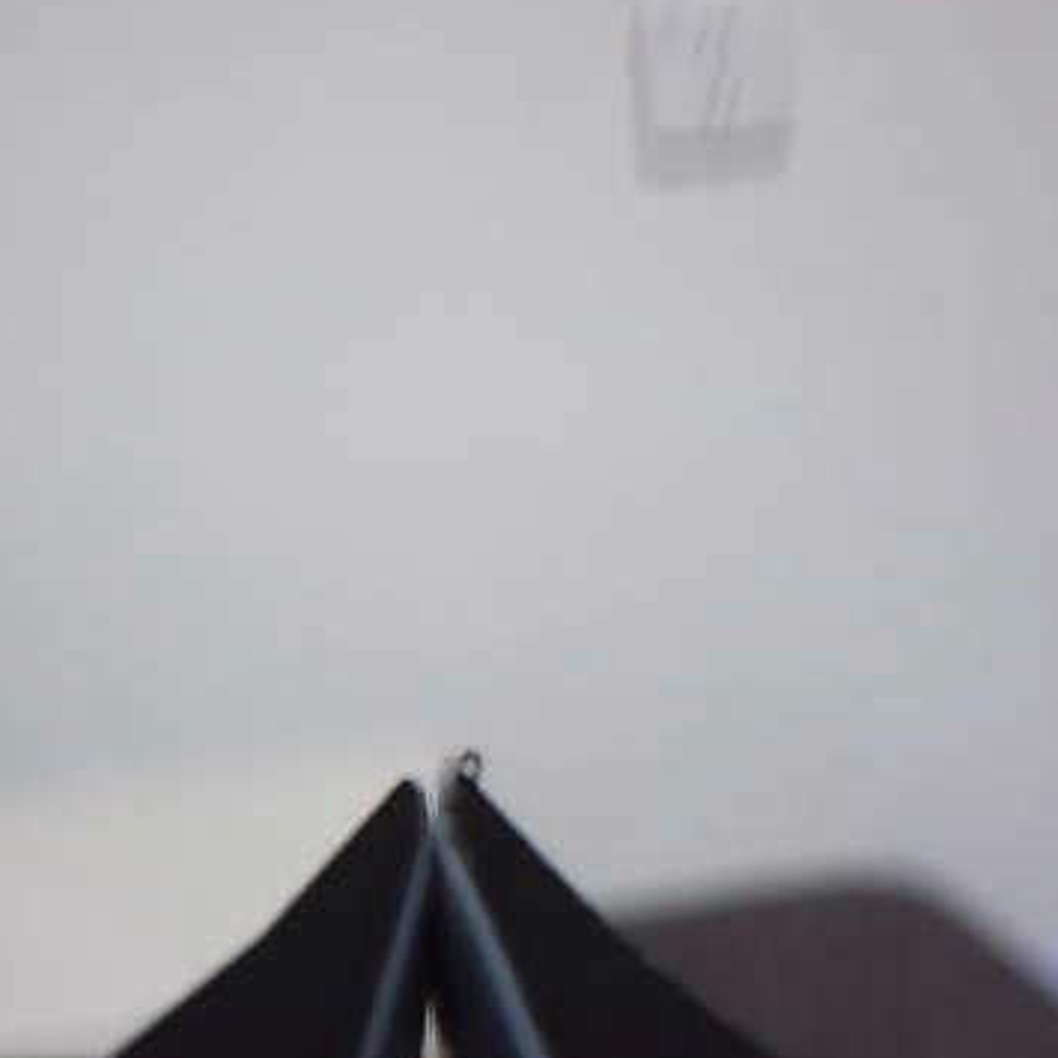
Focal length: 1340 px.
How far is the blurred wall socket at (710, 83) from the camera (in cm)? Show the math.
Actual size ≈ 9.2 cm
Opposite edges: (707, 5), (715, 181)
Apparent size = √((715 − 707)² + (181 − 5)²) = 176 px
Distance from the camera = focal length × actual size / apparent size = 1340 × 9.2 / 176 = 70.0 cm
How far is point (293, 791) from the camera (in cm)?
53.8
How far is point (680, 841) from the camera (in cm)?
84.7
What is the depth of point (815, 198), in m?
0.767
